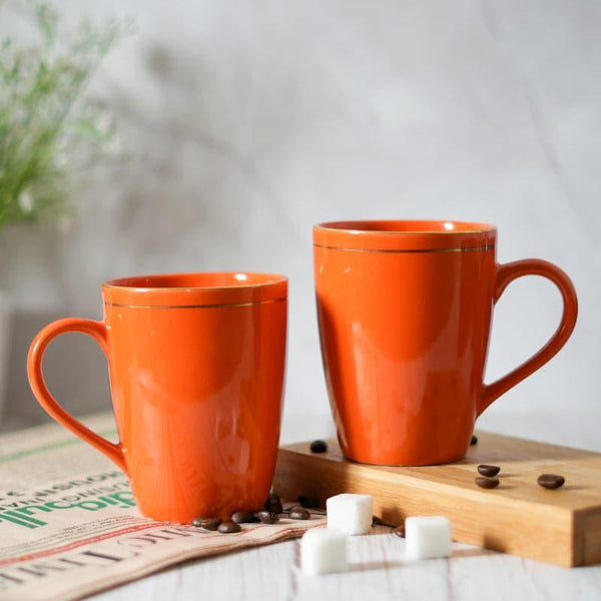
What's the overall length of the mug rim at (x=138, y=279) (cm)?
8.3 centimeters
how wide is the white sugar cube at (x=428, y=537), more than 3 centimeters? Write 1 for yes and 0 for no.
0
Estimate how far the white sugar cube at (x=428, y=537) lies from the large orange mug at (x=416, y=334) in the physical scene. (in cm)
9.6 centimeters
